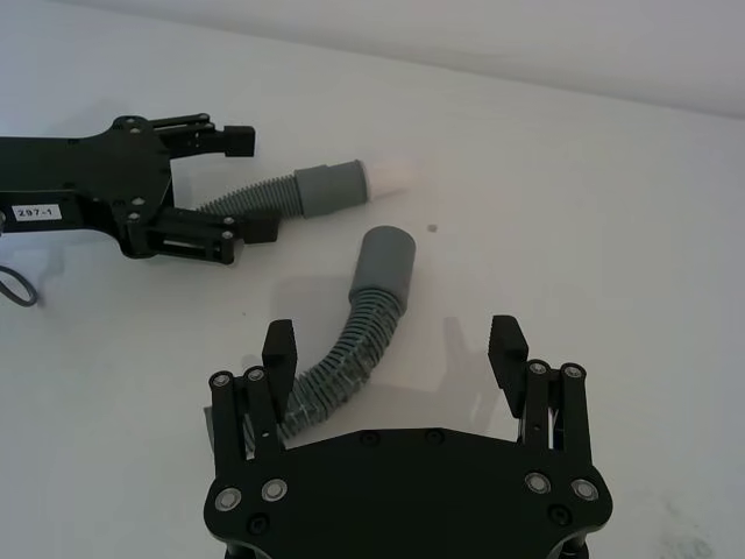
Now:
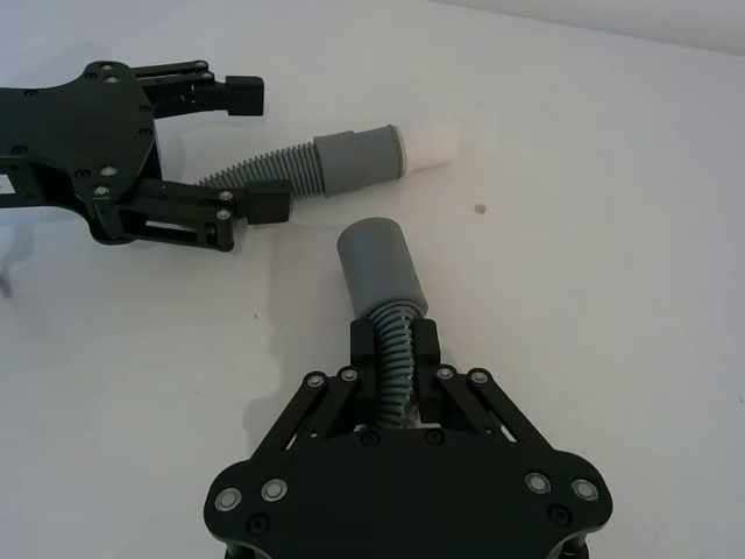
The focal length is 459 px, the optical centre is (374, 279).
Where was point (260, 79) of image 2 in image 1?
[252, 128]
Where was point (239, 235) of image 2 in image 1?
[237, 252]
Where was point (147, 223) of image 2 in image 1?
[165, 242]
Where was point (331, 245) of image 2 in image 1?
[310, 257]
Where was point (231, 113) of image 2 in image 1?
[227, 155]
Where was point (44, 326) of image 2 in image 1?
[75, 327]
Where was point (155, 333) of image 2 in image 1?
[167, 330]
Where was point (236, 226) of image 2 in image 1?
[236, 245]
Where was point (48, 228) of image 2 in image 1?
[76, 250]
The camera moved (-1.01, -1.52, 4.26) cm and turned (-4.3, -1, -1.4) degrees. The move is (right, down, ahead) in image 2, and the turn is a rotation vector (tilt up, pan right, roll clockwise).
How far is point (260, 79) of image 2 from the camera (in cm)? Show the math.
Same point in image 1: (252, 128)
Lens distortion: small
With the camera's turn undone = (252, 128) rotated by (4.3, 1, 1.4) degrees = (261, 87)
Parallax in y = 87 - 79 = 8 px, too small to triangulate
Estimated depth ~ 20.4 cm
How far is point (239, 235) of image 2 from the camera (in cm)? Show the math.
Same point in image 1: (237, 252)
Lens distortion: small
With the camera's turn undone = (237, 252) rotated by (4.3, 1, 1.4) degrees = (246, 214)
Parallax in y = 214 - 235 = -21 px
Pixels from centre = 214 - 279 = -65 px
Depth = (focal length * move down - pixels from centre * move ahead) / parallax = (459 * (-1.52) - (-65) * 4.26) / (-21) = (-697.68 - (-276.9)) / (-21) = -420.78 / (-21) = 20.0 cm
